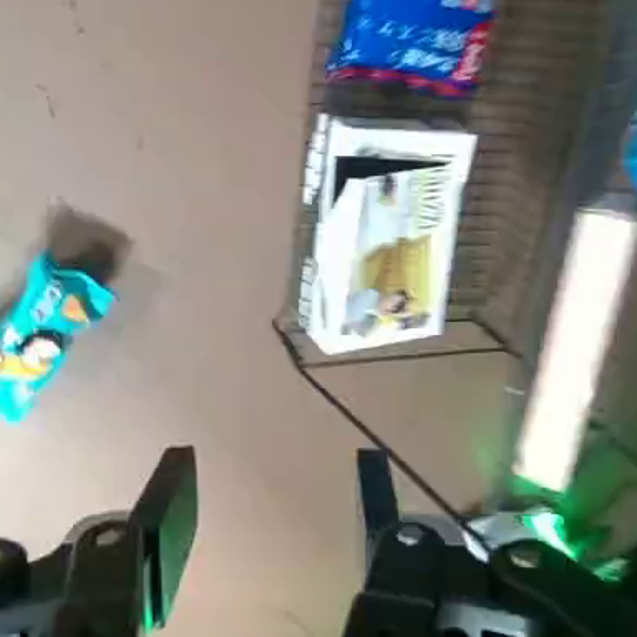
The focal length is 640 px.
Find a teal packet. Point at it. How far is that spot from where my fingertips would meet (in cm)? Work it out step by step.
Where the fingertips would meet: pixel (278, 476), depth ≈ 15.6 cm
Teal packet: pixel (15, 360), depth ≈ 40.4 cm
Ahead = object depth − fingertip depth = 40.4 − 15.6 = 24.8 cm
Right of the fingertips ≈ -18.0 cm
Down from the fingertips ≈ 1.4 cm
Distance = √(ahead² + right² + down²) = √(24.8² + (-18.0)² + 1.4²) = 30.7 cm
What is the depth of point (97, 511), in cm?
51.3
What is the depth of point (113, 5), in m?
0.38
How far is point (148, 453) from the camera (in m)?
0.51
